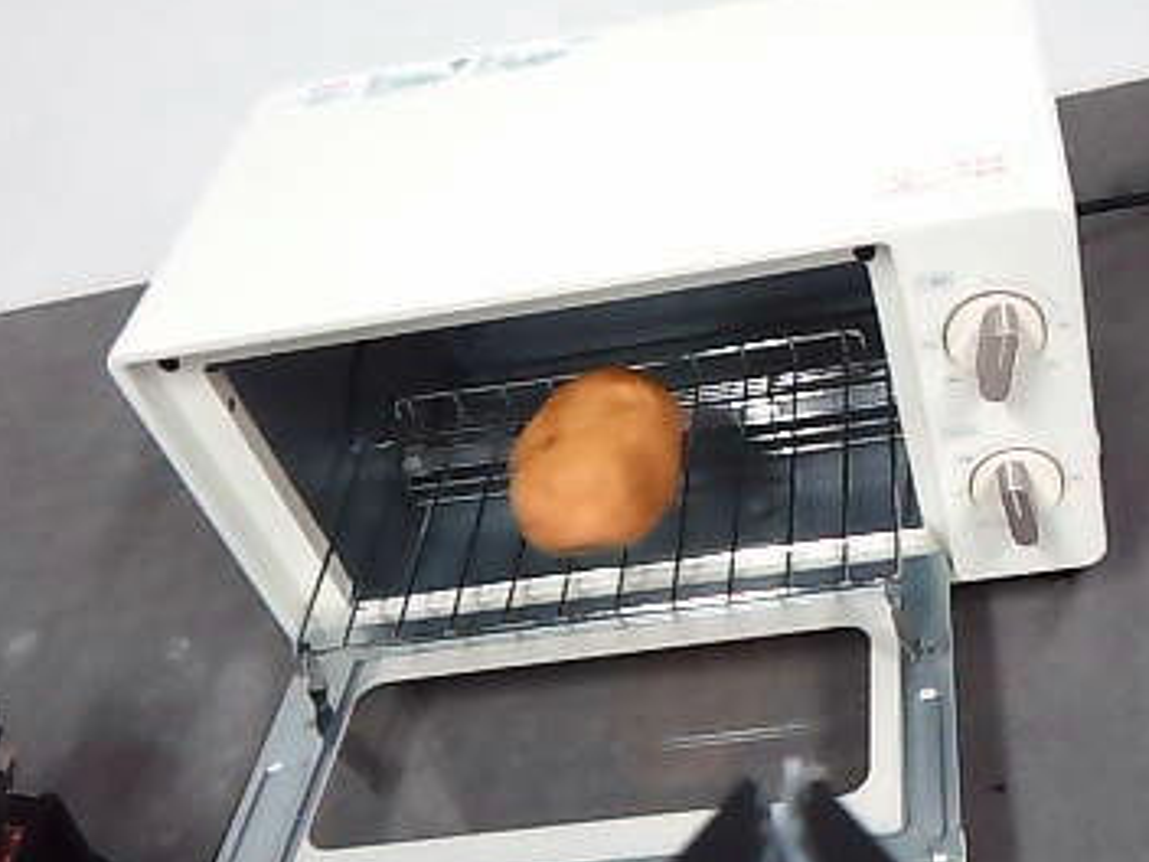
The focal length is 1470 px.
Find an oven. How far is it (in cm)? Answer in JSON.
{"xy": [791, 207], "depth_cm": 52.4}
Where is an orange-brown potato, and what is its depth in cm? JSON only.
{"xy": [595, 452], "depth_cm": 57.0}
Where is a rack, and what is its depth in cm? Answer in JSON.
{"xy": [791, 501], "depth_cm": 65.3}
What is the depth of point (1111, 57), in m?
0.933
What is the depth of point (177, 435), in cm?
57.5
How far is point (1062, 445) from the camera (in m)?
0.566
